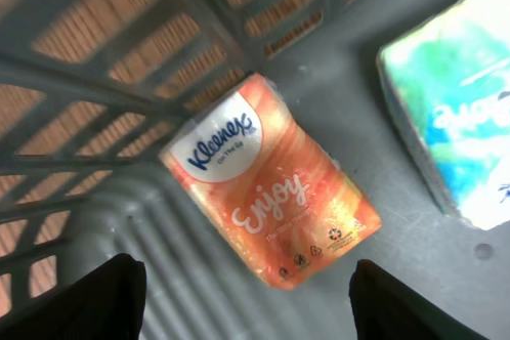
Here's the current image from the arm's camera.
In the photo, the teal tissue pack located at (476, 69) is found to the right of the gripper.
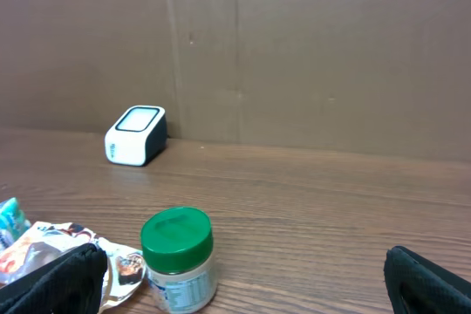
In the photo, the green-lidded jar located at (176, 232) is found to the left of the gripper.
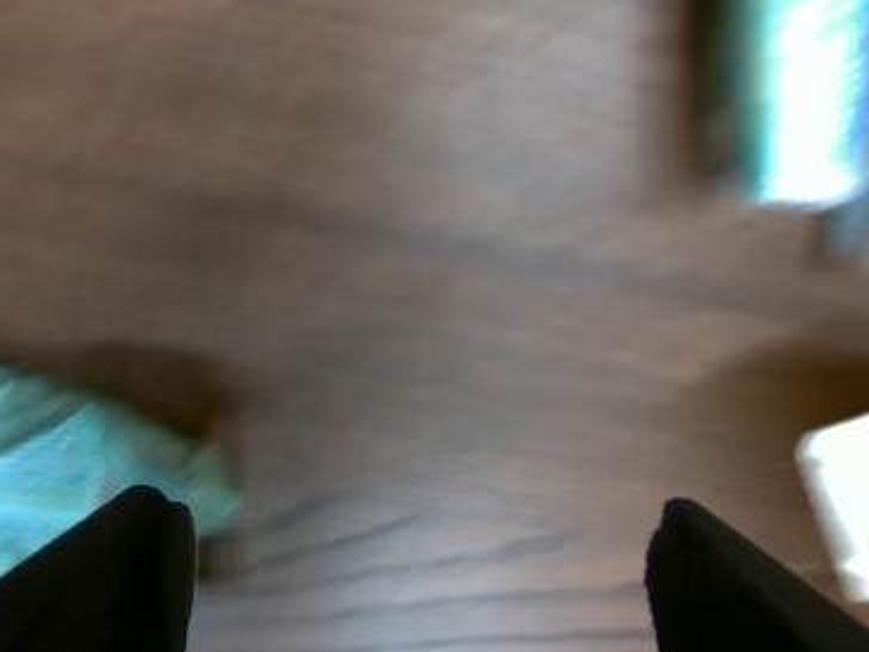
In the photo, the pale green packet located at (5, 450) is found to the left of the gripper.
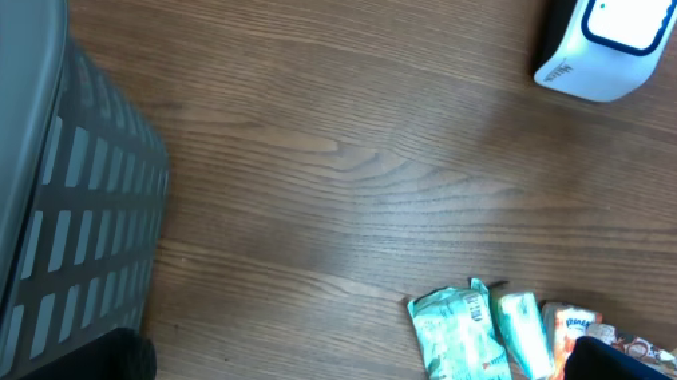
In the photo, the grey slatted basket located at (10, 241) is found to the left of the gripper.
